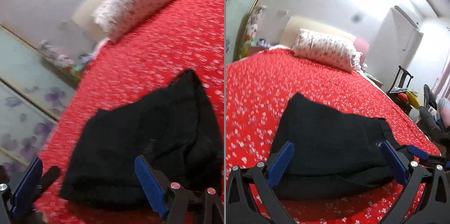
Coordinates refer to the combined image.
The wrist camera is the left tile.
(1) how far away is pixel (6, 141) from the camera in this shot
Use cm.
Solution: 124.4 cm or so.
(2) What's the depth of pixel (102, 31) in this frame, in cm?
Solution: About 154.8 cm from the camera.
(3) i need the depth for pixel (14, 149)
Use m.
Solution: I'd say 1.291 m.
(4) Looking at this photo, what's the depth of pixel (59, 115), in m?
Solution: It's 1.913 m away.
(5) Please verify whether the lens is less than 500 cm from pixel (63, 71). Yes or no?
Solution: yes
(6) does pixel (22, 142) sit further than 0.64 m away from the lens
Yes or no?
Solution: yes
